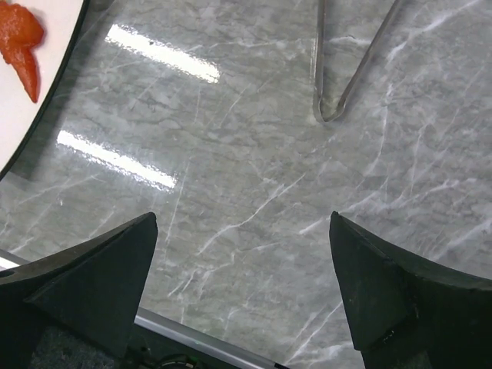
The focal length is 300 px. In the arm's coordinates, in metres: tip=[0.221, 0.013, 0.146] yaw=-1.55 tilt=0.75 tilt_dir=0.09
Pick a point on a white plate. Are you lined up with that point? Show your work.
White plate: at (60, 17)
Where the gripper would land if it went straight down: (257, 183)
Gap right in the picture ≈ -0.170 m
Gap up in the picture ≈ 0.148 m
Picture right, in the arm's axes = (cos(yaw), sin(yaw)) = (cos(-1.55), sin(-1.55)) = (0.021, -1.000)
Picture up, in the arm's axes = (-sin(yaw), cos(yaw)) = (1.000, 0.021)
Move = gap right × picture right + gap up × picture up = -0.170 × (0.021, -1.000) + 0.148 × (1.000, 0.021) = (0.144, 0.173) m
Target = tip + move = (0.221, 0.013) + (0.144, 0.173) = (0.365, 0.186) m
Length of the move = √(0.144² + 0.173²) = 0.225 m
Lined up (within 0.02 m)? 0.225 ≥ 0.02, so no
